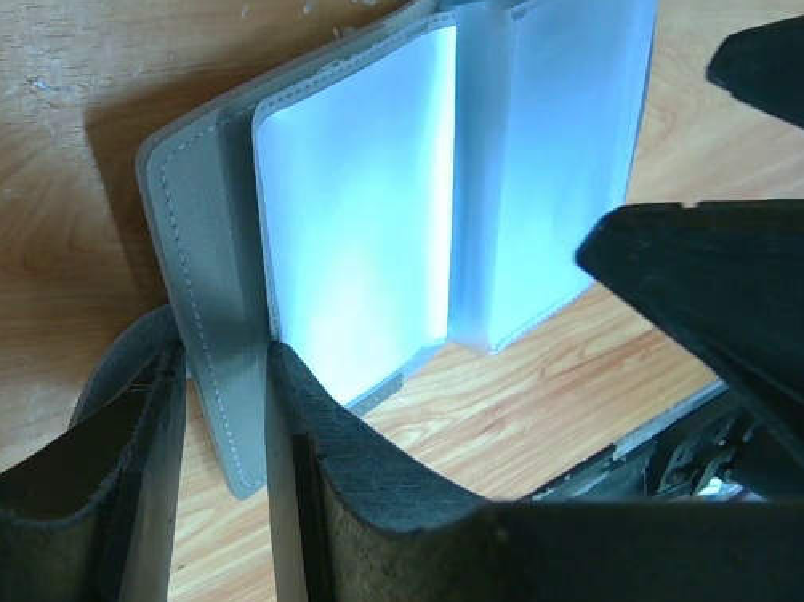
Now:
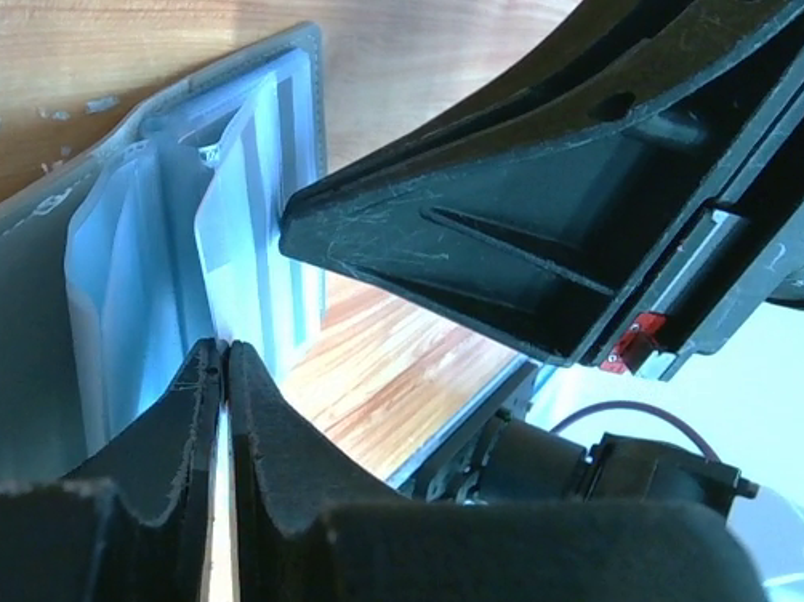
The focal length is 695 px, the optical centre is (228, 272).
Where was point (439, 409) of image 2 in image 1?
[699, 370]
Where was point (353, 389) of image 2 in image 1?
[608, 330]
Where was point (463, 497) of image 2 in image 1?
[712, 472]
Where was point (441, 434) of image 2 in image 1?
[695, 399]
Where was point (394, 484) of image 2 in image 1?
[634, 441]
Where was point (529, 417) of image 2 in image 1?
out of view
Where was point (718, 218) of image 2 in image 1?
out of view
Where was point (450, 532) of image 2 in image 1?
on the gripper
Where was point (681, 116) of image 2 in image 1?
out of view
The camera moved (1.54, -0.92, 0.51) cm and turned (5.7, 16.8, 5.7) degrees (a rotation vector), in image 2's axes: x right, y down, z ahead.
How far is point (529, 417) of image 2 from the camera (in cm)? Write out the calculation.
Match in image 1: out of view, so can't triangulate
Estimated depth ≈ 58.5 cm
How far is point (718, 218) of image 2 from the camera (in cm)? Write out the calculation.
Match in image 1: out of view, so can't triangulate
Estimated depth ≈ 14.9 cm
